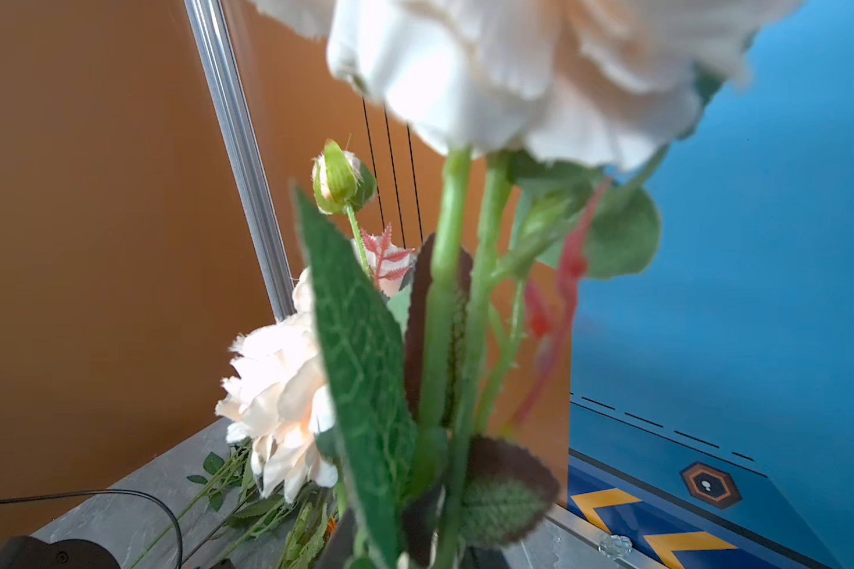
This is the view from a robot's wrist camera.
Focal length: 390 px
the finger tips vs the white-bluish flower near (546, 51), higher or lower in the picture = lower
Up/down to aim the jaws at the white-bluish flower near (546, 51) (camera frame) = up
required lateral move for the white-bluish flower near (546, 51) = right
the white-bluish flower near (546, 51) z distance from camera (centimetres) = 4.8
